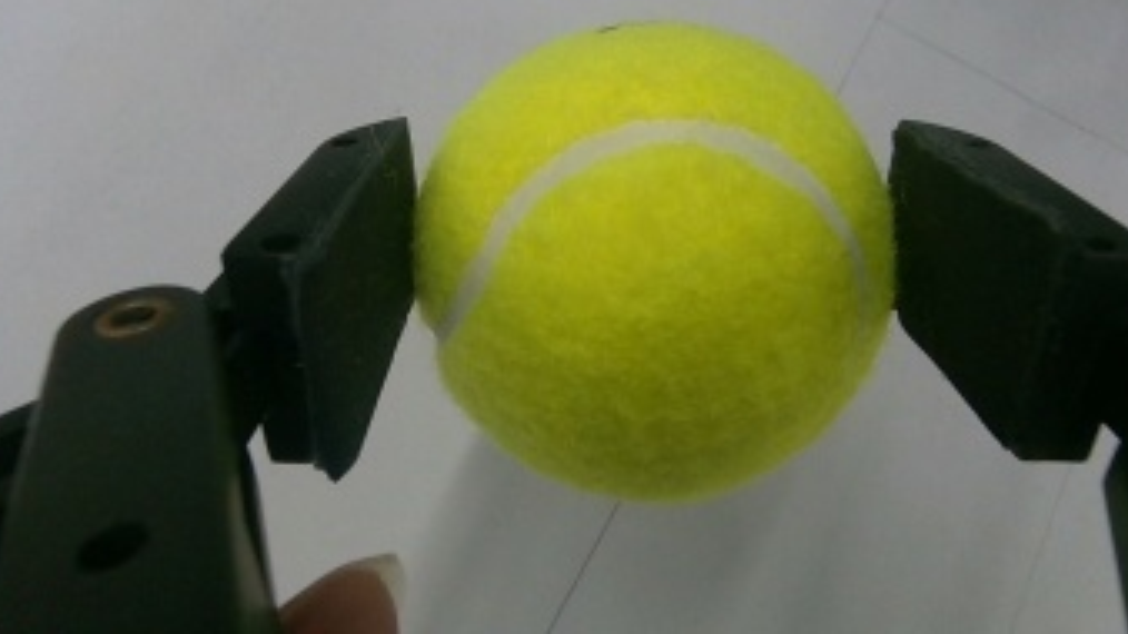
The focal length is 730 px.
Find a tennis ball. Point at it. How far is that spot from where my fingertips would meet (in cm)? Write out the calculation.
Where the fingertips would meet: at (636, 202), depth ≈ 10.8 cm
Tennis ball: at (655, 225), depth ≈ 7.2 cm
Ahead = object depth - fingertip depth = 7.2 - 10.8 = -3.6 cm
Right of the fingertips ≈ 0.0 cm
Down from the fingertips ≈ 0.4 cm
Straight-line distance = √(ahead² + right² + down²) = √((-3.6)² + 0.0² + 0.4²) = 3.6 cm
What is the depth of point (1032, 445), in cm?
8.0
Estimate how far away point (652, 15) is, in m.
0.202
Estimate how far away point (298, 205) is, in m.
0.081
